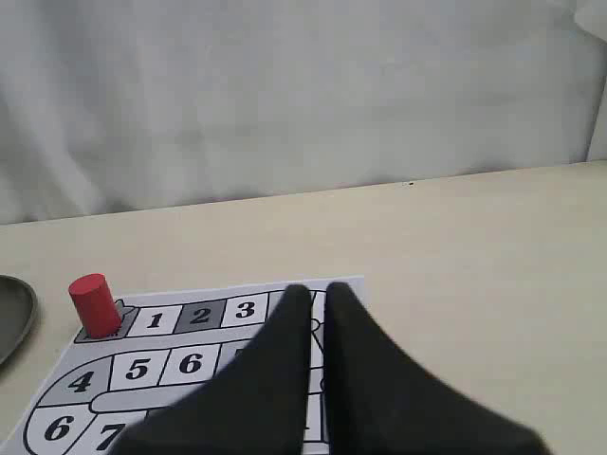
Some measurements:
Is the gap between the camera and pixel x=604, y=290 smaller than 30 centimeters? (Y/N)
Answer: N
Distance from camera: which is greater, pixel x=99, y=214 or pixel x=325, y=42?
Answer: pixel x=99, y=214
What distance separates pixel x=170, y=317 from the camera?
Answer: 48.2 centimeters
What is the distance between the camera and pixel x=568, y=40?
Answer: 63.3 centimeters
